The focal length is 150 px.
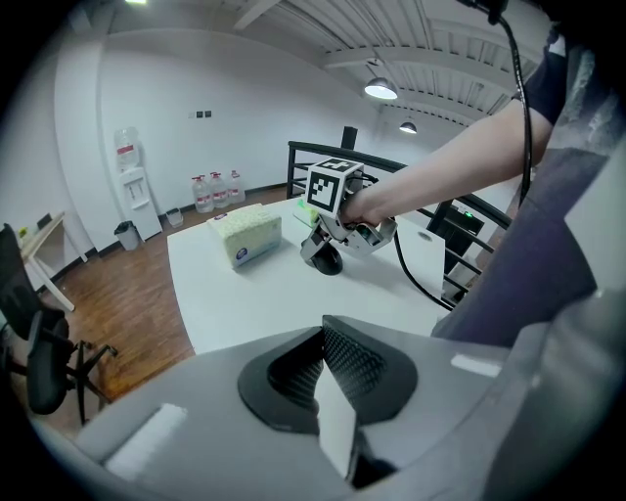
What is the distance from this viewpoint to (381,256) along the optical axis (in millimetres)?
379

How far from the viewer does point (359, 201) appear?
0.690 ft

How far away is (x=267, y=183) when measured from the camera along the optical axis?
103.77 inches

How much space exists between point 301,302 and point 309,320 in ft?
0.11

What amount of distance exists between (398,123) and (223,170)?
458.2 centimetres

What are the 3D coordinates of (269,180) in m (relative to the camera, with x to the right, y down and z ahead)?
(-0.900, -1.295, 2.633)

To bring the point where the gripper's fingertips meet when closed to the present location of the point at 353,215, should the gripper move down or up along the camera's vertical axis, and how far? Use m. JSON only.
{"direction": "up", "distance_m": 0.104}

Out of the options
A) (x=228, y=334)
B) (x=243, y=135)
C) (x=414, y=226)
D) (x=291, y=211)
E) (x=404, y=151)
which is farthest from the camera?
(x=404, y=151)

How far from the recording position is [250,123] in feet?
6.00

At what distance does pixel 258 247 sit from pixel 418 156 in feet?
15.61

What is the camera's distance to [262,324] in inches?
8.06

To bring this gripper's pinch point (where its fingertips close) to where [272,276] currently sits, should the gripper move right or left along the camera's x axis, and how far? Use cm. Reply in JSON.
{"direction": "left", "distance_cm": 9.4}

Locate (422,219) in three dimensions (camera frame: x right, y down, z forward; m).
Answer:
(2.073, -0.553, 2.524)

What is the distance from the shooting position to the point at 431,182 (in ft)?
0.49

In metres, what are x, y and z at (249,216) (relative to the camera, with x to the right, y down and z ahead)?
(-0.134, -0.063, 0.281)

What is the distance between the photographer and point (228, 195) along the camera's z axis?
212.6cm

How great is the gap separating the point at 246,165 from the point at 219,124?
787 mm

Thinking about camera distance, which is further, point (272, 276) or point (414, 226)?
point (414, 226)

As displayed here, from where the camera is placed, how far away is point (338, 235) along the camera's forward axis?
0.24m

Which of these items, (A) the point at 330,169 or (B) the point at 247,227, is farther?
(B) the point at 247,227

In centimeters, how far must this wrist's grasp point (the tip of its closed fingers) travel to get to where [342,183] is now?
16.6

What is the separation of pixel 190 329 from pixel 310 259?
0.853ft

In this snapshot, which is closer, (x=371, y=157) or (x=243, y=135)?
(x=371, y=157)

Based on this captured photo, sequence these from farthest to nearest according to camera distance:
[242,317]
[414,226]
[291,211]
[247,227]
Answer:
[414,226] → [291,211] → [247,227] → [242,317]

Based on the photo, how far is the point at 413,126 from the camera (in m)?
2.69

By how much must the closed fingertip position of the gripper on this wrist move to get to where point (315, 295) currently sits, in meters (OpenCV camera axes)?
(-0.010, 0.033, 0.152)

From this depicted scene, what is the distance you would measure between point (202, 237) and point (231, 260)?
0.17 meters
